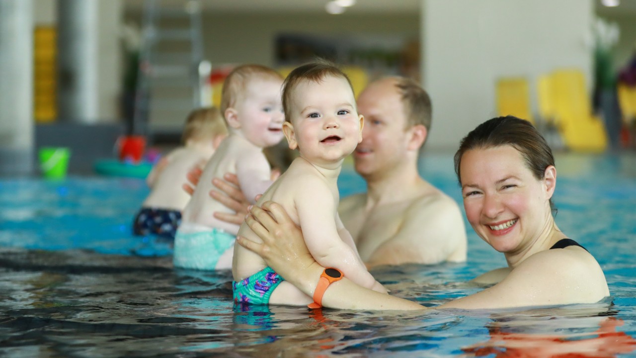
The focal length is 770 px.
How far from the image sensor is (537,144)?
102 inches

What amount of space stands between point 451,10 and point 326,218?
58.6ft

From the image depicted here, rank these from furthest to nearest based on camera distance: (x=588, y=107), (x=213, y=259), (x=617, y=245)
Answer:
(x=588, y=107)
(x=617, y=245)
(x=213, y=259)

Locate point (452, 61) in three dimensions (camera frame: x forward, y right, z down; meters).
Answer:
(19.53, 3.44, -2.99)

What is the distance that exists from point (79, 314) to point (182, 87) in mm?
23944

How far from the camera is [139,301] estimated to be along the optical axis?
9.57ft

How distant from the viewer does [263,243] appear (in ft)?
8.73

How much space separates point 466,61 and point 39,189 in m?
13.2

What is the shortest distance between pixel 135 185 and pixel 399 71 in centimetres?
2101

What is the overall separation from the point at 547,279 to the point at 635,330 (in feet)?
1.00

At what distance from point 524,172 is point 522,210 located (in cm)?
13

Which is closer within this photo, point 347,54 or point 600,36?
point 600,36

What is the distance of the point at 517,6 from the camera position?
1923cm

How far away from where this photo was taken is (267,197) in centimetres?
274

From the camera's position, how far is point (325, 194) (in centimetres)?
260

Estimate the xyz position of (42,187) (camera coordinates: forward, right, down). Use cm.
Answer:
(879, -316, 9)

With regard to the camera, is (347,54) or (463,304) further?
(347,54)

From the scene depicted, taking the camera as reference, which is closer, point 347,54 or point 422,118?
point 422,118

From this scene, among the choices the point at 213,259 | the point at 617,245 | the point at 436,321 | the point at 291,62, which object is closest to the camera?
the point at 436,321

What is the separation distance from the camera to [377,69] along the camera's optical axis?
2978 centimetres

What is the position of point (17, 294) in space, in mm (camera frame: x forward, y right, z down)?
(3084, -1210, 465)

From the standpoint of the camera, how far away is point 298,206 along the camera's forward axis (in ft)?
8.54

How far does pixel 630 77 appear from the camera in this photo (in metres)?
20.7
